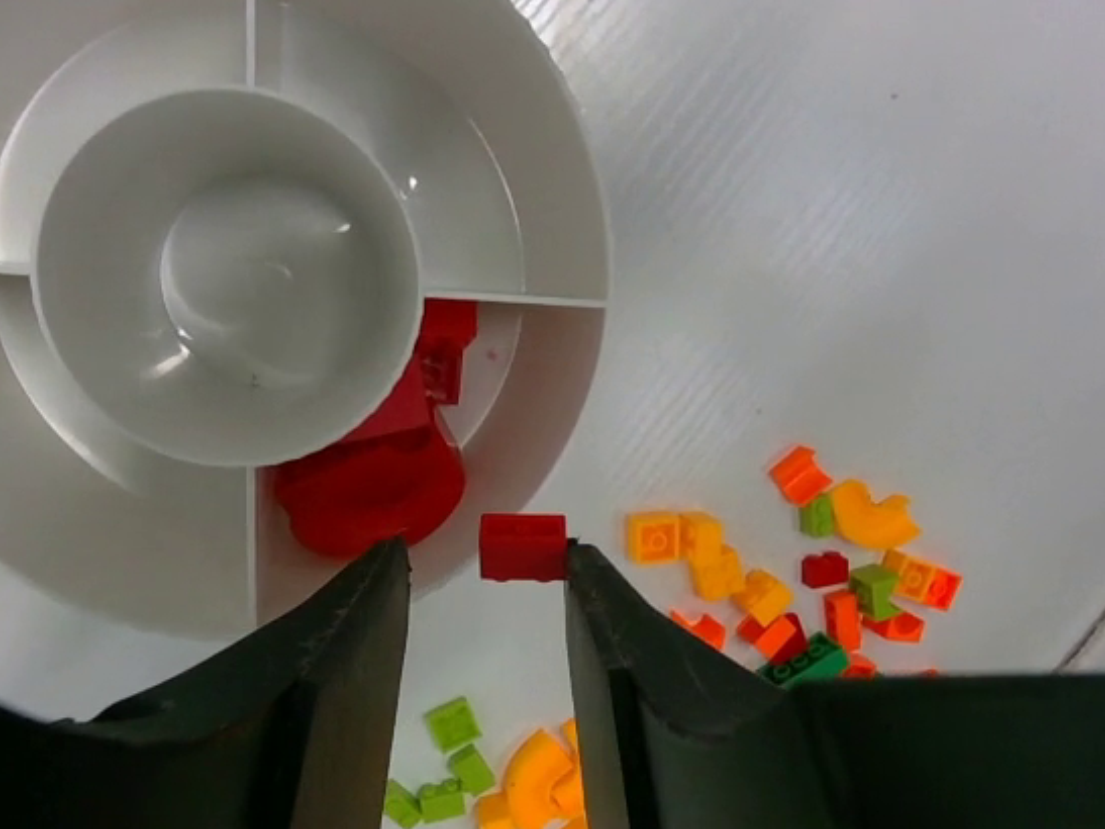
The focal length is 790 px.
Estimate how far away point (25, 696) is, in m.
0.249
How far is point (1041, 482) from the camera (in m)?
0.324
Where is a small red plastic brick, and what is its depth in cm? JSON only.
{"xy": [522, 548], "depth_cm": 14.3}
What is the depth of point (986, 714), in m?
0.033
